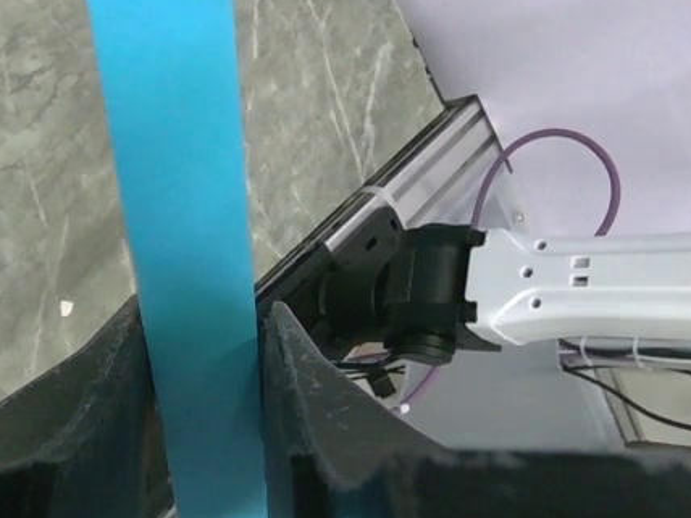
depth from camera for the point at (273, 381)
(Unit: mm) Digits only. 104
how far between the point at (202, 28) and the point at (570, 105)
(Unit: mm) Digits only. 656
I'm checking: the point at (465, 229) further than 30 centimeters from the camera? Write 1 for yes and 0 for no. 1
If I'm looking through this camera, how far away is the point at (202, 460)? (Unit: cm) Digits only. 13
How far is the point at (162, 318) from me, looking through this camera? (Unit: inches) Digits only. 4
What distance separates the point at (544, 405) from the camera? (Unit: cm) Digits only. 77
